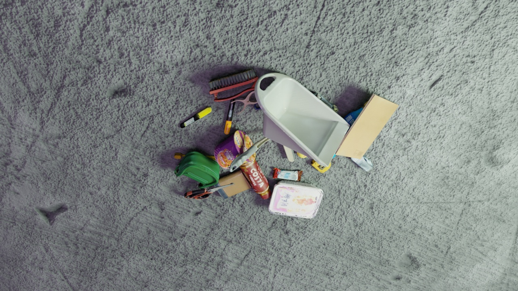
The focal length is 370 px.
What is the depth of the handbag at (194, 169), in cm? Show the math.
Opposite edges: (180, 160), (218, 180)
Physical span ≈ 14.2 cm
Span in pixels = √((218 - 180)² + (180 - 160)²) = 43 px
Distance from the camera = focal length × physical span / span in pixels = 370 × 14.2 / 43 = 122.2 cm
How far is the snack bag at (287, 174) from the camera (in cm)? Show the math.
Opposite edges: (272, 173), (301, 176)
Physical span ≈ 9.9 cm
Span in pixels = √((301 - 272)² + (176 - 173)²) = 29 px
Distance from the camera = focal length × physical span / span in pixels = 370 × 9.9 / 29 = 126.3 cm
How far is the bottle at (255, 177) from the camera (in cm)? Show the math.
Opposite edges: (246, 162), (268, 198)
Physical span ≈ 14.4 cm
Span in pixels = √((268 - 246)² + (198 - 162)²) = 42 px
Distance from the camera = focal length × physical span / span in pixels = 370 × 14.4 / 42 = 126.9 cm
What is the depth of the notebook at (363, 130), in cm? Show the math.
Opposite edges: (386, 99), (345, 156)
Physical span ≈ 21.6 cm
Span in pixels = √((386 - 345)² + (156 - 99)²) = 70 px
Distance from the camera = focal length × physical span / span in pixels = 370 × 21.6 / 70 = 114.2 cm
